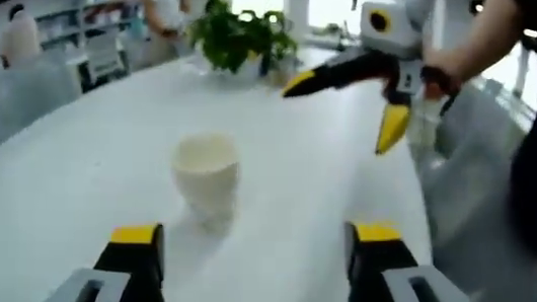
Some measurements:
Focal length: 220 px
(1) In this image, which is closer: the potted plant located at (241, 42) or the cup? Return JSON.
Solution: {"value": "cup"}
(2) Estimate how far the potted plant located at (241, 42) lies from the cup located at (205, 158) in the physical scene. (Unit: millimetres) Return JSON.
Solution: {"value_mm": 531}
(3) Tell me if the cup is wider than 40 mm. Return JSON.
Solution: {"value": true}
